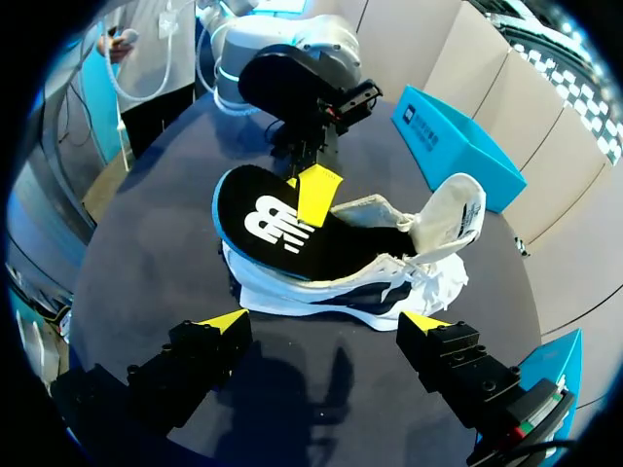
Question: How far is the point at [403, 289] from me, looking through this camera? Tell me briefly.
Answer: The point at [403, 289] sits about 18 centimeters away.

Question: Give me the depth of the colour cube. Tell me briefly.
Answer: I can't find the colour cube in this picture.

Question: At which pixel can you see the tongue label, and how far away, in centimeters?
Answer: [469, 210], 12 centimeters

